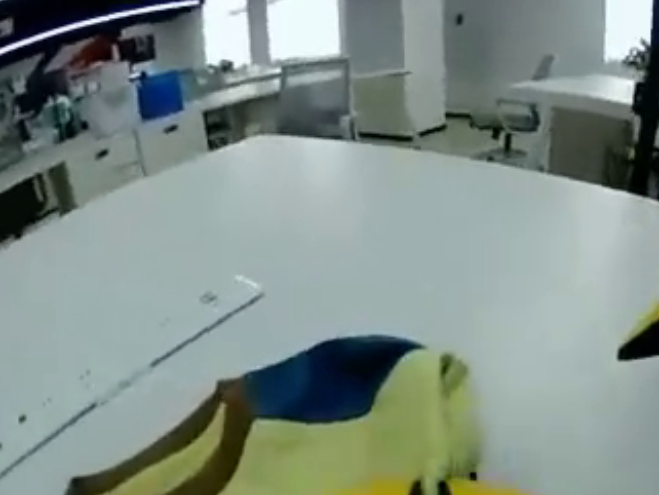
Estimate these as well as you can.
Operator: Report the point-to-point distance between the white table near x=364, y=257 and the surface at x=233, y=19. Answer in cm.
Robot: 704.8
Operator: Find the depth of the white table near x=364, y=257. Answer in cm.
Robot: 41.1
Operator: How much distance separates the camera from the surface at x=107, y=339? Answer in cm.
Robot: 34.8
